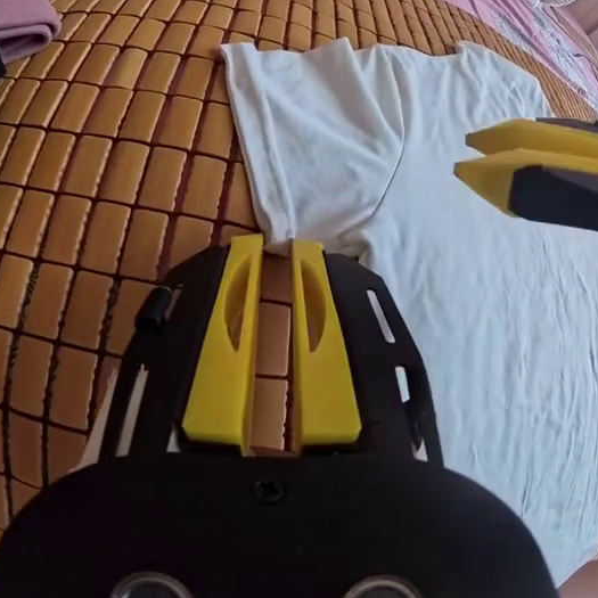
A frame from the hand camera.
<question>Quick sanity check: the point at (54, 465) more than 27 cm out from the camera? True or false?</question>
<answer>false</answer>
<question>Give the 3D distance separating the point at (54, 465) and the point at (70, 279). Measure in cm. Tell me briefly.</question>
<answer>Around 9.7 cm.</answer>
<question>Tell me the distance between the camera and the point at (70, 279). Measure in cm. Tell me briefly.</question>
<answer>Maybe 14.0 cm.</answer>
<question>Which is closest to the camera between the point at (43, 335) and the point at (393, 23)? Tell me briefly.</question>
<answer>the point at (43, 335)</answer>
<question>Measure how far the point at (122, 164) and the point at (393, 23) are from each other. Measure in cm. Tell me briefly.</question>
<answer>I get 33.3 cm.</answer>
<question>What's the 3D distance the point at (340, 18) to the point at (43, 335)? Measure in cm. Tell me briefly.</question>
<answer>~35.6 cm</answer>
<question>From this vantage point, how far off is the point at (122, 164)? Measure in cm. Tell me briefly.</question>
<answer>Depth: 15.4 cm.</answer>
